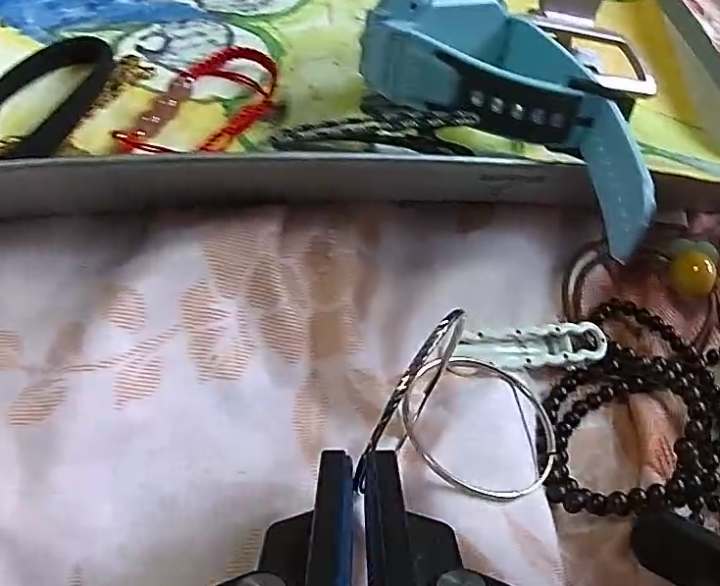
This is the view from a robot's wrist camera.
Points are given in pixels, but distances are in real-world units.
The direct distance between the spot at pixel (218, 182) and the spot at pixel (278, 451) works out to 0.064m.
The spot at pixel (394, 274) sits 0.173m from the camera.
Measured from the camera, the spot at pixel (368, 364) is 0.155m away.
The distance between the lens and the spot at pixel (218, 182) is 0.136m.
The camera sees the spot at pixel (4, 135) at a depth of 0.136m.
